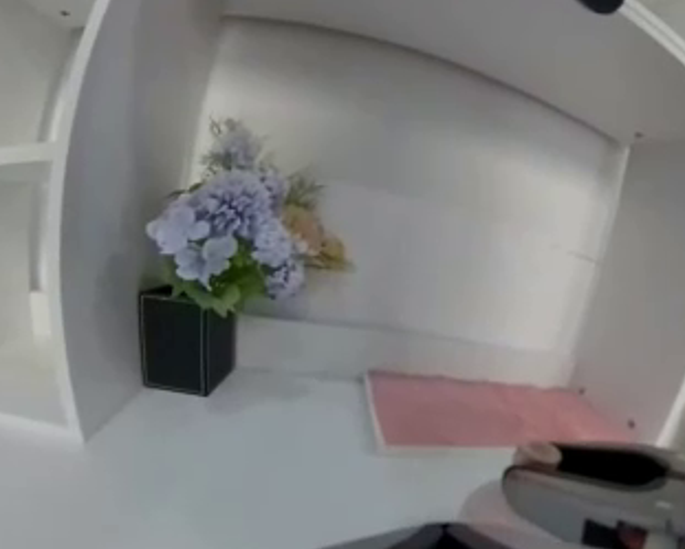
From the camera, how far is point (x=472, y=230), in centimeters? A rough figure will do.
56 centimeters
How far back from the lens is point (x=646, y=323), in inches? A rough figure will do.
16 inches
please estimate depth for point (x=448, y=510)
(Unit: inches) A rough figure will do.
10 inches
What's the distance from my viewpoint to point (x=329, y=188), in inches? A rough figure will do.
22 inches
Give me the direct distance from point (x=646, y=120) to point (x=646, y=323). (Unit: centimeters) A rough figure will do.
36 centimeters
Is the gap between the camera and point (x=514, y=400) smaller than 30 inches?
Yes
